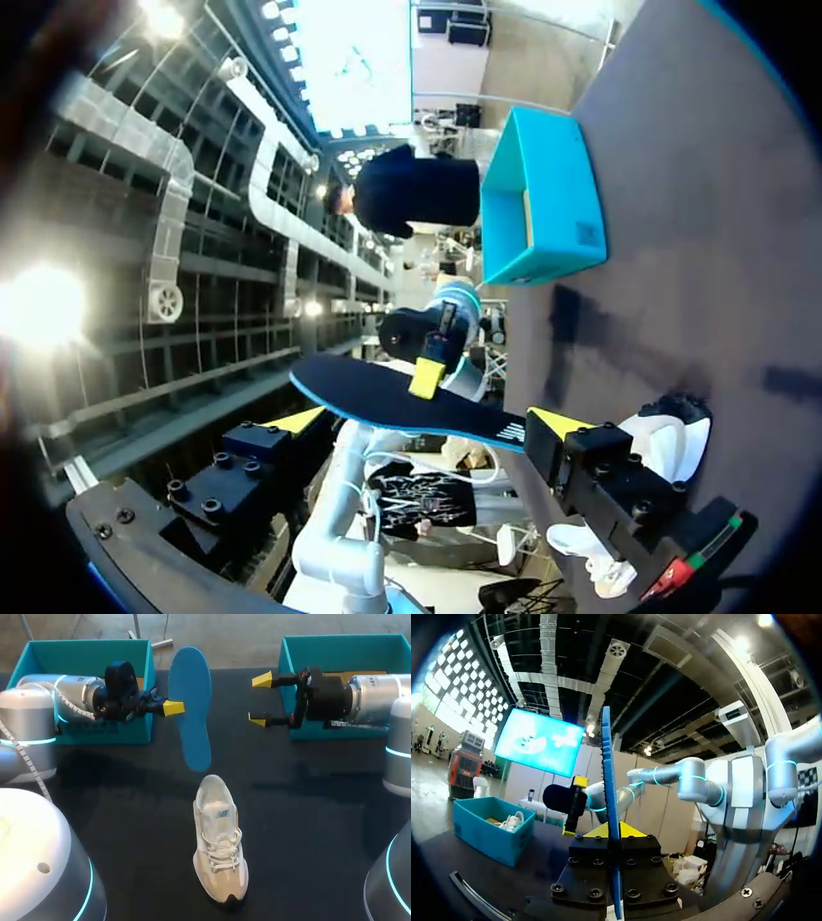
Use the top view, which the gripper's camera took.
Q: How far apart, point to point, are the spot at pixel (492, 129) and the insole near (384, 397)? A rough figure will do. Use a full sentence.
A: The real-world distance between the spot at pixel (492, 129) and the insole near (384, 397) is approximately 4.8 meters.
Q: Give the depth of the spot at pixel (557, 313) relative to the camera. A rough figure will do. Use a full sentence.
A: The camera depth at the spot at pixel (557, 313) is 0.6 meters.
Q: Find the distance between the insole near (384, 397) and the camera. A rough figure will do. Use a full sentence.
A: Seen from the camera, the insole near (384, 397) lies at a depth of 0.2 meters.
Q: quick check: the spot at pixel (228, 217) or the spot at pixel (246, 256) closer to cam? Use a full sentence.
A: Of the spot at pixel (228, 217) and the spot at pixel (246, 256), the one in front from the camera's view is the spot at pixel (228, 217).
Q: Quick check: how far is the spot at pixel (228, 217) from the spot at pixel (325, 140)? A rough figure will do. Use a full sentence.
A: The spot at pixel (228, 217) and the spot at pixel (325, 140) sit about 3.4 meters from each other.
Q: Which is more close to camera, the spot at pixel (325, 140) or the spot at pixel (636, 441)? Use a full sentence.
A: Between the spot at pixel (325, 140) and the spot at pixel (636, 441), the one that comes first in depth is the spot at pixel (636, 441).
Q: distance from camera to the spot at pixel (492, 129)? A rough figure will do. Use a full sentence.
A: Along the camera's viewing axis, the spot at pixel (492, 129) is 3.7 meters out.
